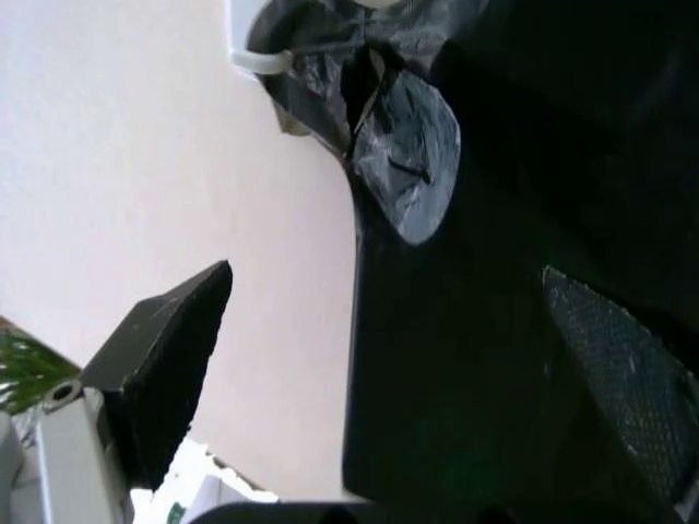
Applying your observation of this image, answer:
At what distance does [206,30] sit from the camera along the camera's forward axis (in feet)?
0.676

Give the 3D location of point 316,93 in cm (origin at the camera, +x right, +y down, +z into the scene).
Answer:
(-1.4, -5.8, 16.2)

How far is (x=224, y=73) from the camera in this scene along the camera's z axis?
21.6cm

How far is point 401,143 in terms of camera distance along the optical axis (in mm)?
156

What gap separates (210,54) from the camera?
0.213 meters

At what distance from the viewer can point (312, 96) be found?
0.163 meters

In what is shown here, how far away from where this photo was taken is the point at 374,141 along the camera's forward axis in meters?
0.160

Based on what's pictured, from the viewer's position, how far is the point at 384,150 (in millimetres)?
159

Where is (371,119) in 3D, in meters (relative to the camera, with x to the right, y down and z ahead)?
(0.011, -0.048, 0.157)

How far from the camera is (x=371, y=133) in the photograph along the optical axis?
15.9 cm

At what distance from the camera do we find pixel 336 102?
0.523ft
